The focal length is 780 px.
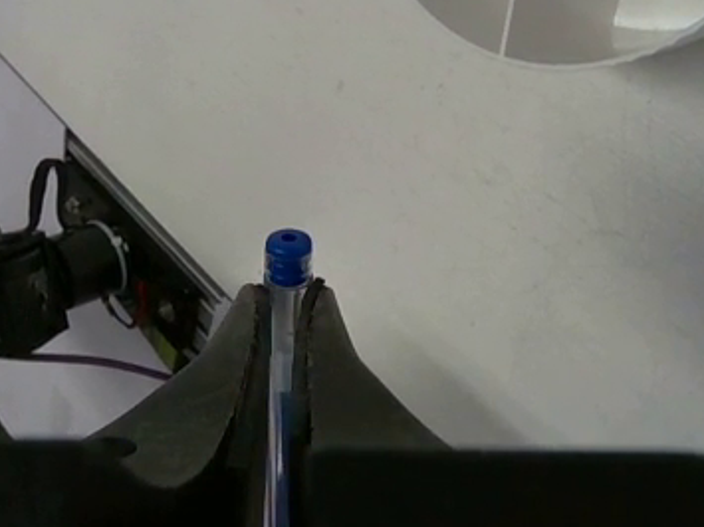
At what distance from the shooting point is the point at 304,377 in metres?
0.10

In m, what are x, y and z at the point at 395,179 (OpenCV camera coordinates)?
(0.023, -0.045, 0.413)

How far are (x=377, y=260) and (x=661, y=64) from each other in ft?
0.64

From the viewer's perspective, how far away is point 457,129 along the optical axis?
373mm

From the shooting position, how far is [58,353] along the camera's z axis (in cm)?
86.9

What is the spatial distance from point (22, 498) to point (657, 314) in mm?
331

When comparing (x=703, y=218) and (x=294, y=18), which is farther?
(x=294, y=18)

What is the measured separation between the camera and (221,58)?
487 millimetres

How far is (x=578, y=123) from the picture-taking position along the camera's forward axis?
1.073 feet

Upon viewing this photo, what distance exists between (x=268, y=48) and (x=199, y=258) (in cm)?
19.4

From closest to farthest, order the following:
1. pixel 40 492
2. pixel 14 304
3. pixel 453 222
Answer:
pixel 40 492 → pixel 453 222 → pixel 14 304

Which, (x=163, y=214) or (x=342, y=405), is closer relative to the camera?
(x=342, y=405)

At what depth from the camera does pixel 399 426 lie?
0.08 m

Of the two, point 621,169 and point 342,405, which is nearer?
point 342,405

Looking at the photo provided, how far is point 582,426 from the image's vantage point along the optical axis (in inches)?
14.90

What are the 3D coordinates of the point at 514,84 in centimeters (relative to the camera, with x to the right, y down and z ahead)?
(7.2, -8.0, 34.3)

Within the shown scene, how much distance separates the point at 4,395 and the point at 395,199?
88.1 cm

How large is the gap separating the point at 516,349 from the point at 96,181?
1.349ft

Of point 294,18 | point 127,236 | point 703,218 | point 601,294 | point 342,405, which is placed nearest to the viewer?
point 342,405

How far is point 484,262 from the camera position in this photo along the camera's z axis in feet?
1.27

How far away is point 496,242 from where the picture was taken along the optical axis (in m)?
0.38

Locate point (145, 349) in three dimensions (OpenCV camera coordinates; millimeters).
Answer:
(-185, 77, 698)

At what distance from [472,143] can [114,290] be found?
37.9cm
